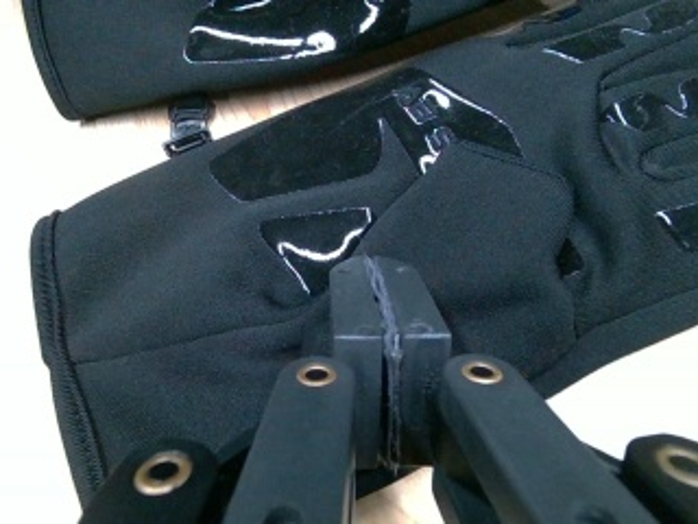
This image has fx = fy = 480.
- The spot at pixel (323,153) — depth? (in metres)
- approximately 0.124 m
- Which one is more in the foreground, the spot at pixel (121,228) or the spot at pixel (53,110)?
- the spot at pixel (121,228)
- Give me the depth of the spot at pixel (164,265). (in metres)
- approximately 0.104 m
